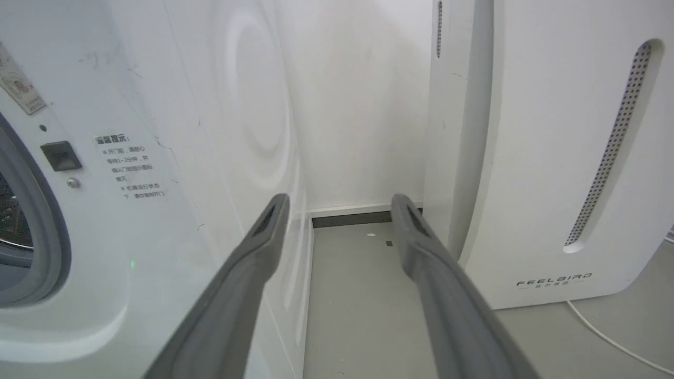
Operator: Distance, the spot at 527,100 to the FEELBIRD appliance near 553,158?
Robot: 9.5 cm
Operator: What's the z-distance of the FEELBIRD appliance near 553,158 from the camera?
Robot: 34.0 cm
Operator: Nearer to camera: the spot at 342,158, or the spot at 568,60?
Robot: the spot at 568,60
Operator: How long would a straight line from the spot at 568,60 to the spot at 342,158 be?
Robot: 50.9 cm
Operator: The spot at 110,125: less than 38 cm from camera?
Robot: yes
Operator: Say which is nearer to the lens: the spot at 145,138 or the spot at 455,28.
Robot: the spot at 145,138
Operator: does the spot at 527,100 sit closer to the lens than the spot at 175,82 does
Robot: no
